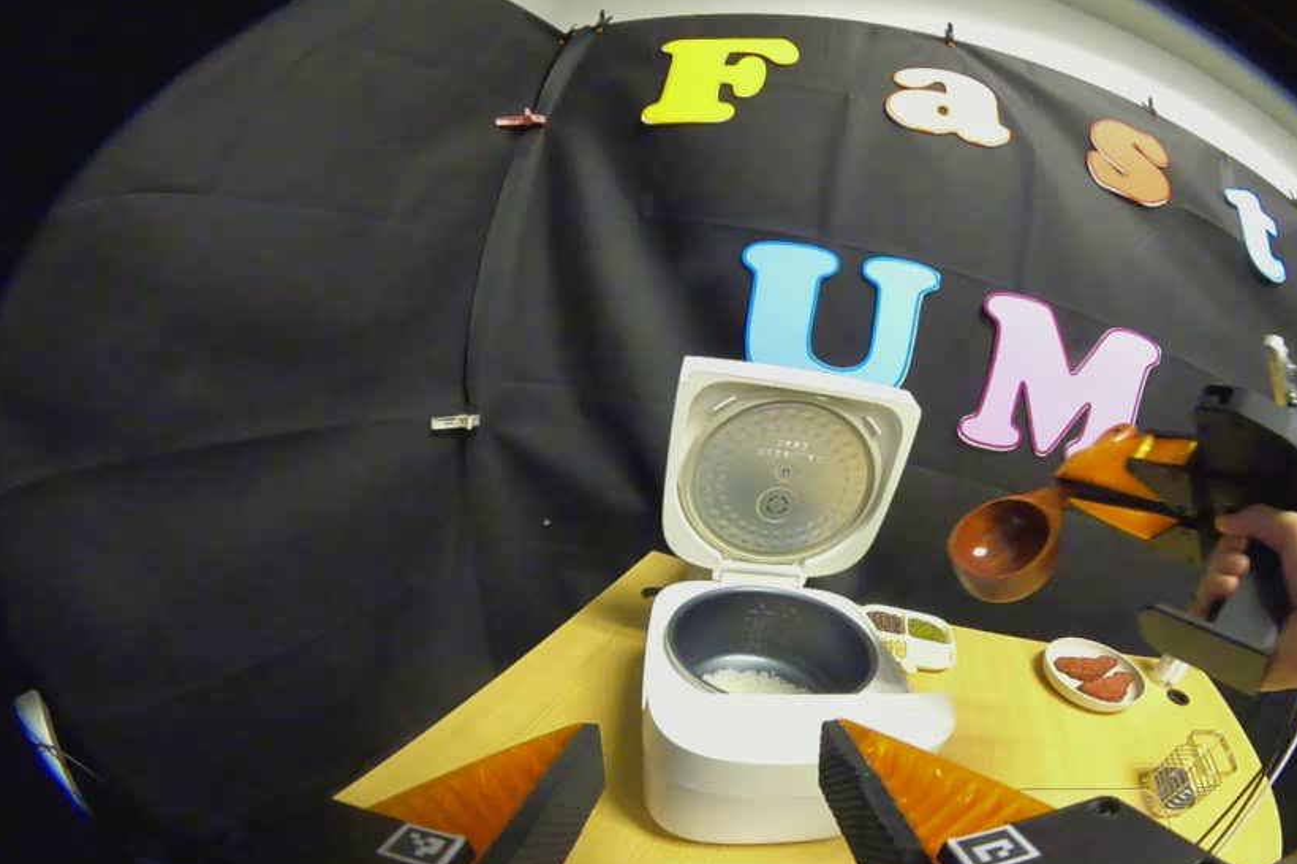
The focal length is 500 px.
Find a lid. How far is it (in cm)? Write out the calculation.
Pixel: (791, 437)
Opposite edges: (668, 459), (892, 490)
Size in pixels = sqrt((892 - 668)**2 + (490 - 459)**2) = 226 px
Real size ~ 23.8 cm
Distance from the camera = focal length * real size / size in pixels = 500 * 23.8 / 226 = 52.7 cm
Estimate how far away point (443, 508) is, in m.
0.902
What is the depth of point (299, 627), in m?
0.617
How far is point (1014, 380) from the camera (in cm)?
71.5
